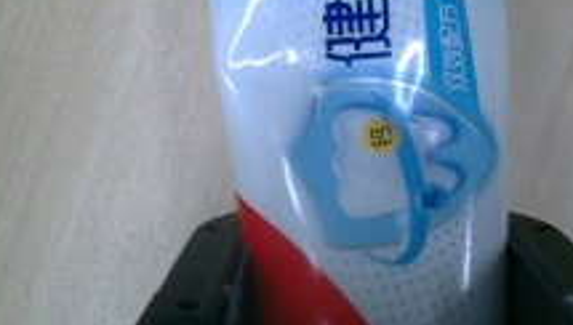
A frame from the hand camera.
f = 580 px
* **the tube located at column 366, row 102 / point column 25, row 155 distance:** 6.7 cm
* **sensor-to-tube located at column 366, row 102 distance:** 7.8 cm
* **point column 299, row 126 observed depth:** 7.7 cm
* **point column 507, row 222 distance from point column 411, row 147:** 1.8 cm
